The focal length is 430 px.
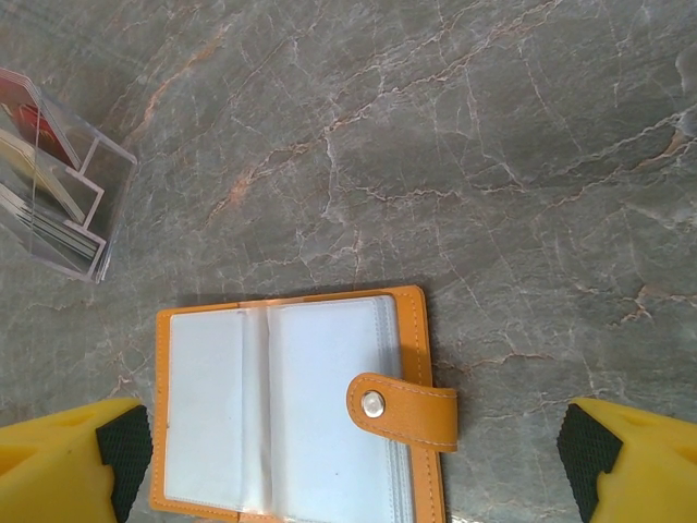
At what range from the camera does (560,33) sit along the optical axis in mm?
157

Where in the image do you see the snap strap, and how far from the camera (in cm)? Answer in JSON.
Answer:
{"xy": [403, 409], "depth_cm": 15.1}

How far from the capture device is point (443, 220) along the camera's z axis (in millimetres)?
173

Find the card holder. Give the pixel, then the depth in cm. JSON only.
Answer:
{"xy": [414, 338], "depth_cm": 16.7}

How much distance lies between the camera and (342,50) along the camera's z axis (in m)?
0.209

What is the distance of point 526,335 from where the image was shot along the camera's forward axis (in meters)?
0.153

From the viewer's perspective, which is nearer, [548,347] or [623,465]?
[623,465]

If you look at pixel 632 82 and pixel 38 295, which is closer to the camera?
pixel 632 82

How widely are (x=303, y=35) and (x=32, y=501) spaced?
224 millimetres

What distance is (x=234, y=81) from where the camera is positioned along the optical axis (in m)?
0.248

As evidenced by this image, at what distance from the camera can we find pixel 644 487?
6.8 centimetres

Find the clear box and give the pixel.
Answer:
[65,174]

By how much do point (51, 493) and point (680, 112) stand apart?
18.7 cm

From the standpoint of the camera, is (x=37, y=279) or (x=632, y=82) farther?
(x=37, y=279)

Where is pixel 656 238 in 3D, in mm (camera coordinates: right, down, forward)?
(98, -6, 136)

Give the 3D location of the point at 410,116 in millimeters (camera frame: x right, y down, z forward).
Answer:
(25, -62, 186)

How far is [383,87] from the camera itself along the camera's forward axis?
0.195 m

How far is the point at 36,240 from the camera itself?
262mm

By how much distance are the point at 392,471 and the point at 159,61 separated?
29.2 cm

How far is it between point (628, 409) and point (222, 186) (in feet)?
0.714
